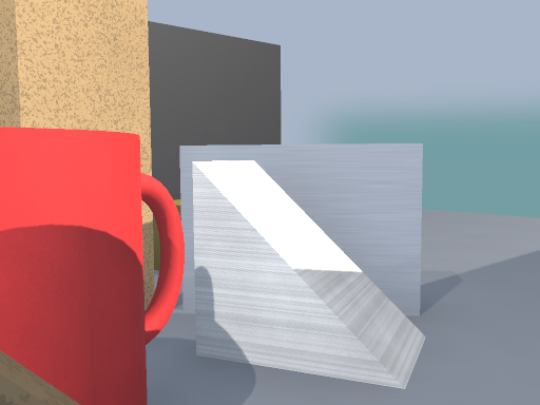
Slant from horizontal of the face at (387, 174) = 90 degrees
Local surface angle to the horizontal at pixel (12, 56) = 90 degrees
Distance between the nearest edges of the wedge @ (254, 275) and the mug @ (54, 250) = 0.8 inches
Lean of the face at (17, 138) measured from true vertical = 0 degrees
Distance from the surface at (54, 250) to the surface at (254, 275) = 4.7 inches
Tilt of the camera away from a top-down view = 85 degrees
